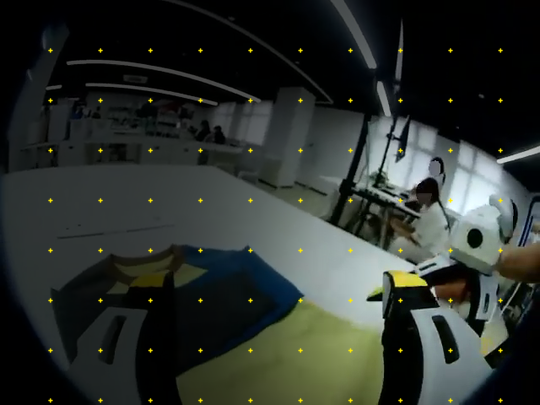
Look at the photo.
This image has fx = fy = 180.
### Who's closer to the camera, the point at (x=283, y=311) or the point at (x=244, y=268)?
the point at (x=283, y=311)

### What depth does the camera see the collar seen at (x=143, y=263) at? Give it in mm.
200 millimeters

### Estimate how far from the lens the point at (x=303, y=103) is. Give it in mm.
4081 millimeters

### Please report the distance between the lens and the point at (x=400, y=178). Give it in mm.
3574 millimeters

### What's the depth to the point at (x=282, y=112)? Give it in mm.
4264 millimeters

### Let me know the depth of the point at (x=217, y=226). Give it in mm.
387 millimeters

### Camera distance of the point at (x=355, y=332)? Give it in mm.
181 millimeters

